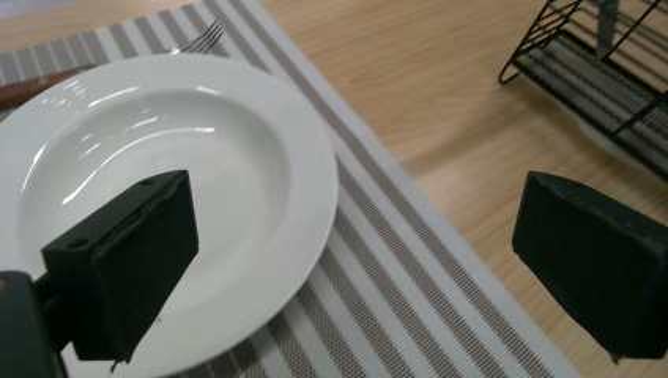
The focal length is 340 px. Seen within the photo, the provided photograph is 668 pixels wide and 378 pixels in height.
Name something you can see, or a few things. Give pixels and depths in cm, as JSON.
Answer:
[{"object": "plate", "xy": [260, 142], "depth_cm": 23.9}]

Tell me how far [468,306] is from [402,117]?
0.156 meters

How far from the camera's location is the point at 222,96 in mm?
243

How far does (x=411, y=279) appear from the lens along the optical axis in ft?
0.717

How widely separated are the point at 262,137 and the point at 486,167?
0.173 meters

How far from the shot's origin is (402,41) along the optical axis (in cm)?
33.9

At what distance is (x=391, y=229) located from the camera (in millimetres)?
235

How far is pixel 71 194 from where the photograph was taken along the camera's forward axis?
0.705ft

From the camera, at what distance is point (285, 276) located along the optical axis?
0.180 metres

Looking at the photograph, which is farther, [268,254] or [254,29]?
[254,29]

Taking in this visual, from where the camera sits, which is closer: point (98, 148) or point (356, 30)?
point (98, 148)

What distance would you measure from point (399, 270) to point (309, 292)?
5.9cm

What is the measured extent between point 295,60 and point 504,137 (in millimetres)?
195

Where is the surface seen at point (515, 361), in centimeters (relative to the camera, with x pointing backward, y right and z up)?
(-19.9, 10.7, -10.1)

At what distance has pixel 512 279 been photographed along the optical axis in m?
0.224

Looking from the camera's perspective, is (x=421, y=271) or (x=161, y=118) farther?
(x=161, y=118)

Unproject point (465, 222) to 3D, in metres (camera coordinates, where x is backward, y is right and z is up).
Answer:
(-0.242, 0.093, -0.024)

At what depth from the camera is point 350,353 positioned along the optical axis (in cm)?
19.4
